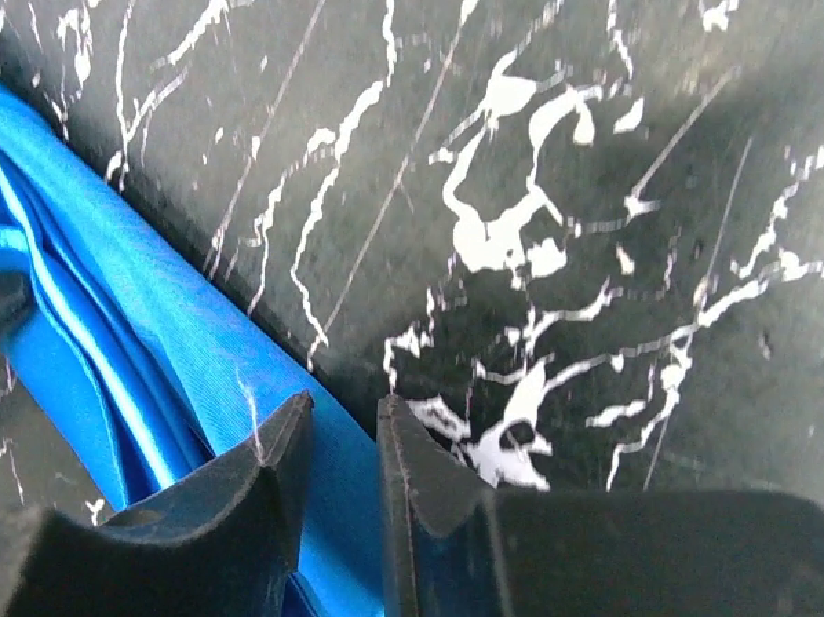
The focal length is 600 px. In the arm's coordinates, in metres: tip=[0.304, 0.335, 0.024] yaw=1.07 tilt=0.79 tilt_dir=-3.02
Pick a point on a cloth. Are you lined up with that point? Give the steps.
Cloth: at (153, 371)
Where the gripper would land if it went straight down: (349, 402)
Gap right in the picture ≈ -0.066 m
Gap up in the picture ≈ -0.001 m
Picture right, in the arm's axes = (cos(yaw), sin(yaw)) = (cos(1.07), sin(1.07)) = (0.480, 0.877)
Picture up, in the arm's axes = (-sin(yaw), cos(yaw)) = (-0.877, 0.480)
Move = gap right × picture right + gap up × picture up = -0.066 × (0.480, 0.877) + (-0.001) × (-0.877, 0.480) = (-0.031, -0.058) m
Target = tip + move = (0.304, 0.335) + (-0.031, -0.058) = (0.273, 0.277) m
Length of the move = √((-0.031)² + (-0.058)²) = 0.066 m
Lined up (within 0.02 m)? 0.066 ≥ 0.02, so no
